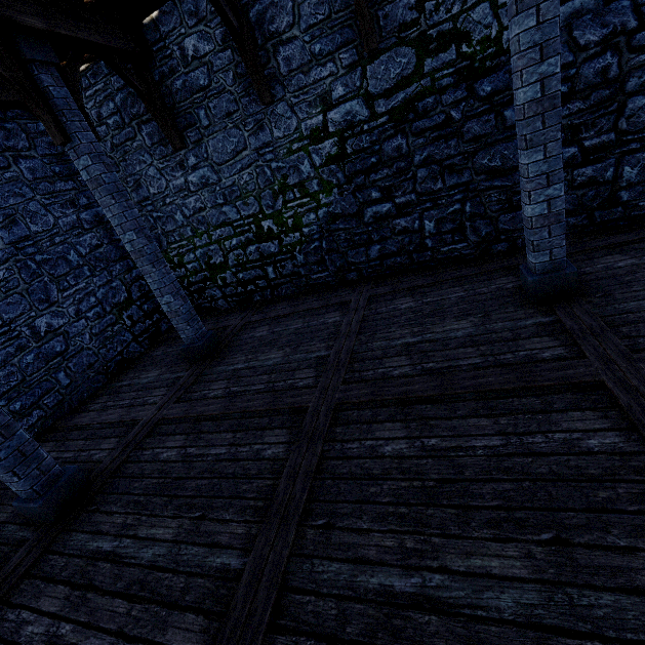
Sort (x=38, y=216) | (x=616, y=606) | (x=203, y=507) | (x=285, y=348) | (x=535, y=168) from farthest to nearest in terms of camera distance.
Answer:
(x=38, y=216)
(x=285, y=348)
(x=535, y=168)
(x=203, y=507)
(x=616, y=606)

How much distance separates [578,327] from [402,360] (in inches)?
78.2

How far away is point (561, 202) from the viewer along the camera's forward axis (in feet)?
12.6

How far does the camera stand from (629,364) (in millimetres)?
3043

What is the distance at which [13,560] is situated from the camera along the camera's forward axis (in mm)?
3540

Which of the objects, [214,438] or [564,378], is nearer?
[564,378]

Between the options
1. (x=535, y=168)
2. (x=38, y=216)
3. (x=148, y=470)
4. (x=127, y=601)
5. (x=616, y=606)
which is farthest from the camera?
(x=38, y=216)

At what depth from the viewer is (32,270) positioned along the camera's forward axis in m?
6.53

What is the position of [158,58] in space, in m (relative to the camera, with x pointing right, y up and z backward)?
(-3.23, 5.19, -6.48)

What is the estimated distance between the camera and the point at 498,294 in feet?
16.2

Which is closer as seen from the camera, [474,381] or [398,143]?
[474,381]

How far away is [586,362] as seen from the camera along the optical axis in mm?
3233

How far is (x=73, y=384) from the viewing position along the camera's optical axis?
6835 mm

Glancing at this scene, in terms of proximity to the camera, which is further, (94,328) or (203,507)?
(94,328)

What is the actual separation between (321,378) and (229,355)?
2.60 m

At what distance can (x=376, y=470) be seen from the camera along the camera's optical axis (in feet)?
9.92

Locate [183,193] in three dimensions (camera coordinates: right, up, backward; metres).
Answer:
(-3.31, 3.06, -7.79)

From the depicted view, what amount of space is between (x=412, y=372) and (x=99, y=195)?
5.62 metres

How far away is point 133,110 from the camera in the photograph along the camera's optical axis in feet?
23.3

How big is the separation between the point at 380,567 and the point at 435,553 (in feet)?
1.30

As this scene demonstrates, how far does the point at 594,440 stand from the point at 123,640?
156 inches

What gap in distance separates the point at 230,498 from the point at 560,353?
3772mm

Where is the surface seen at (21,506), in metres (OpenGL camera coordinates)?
(-3.52, -2.15, -3.81)
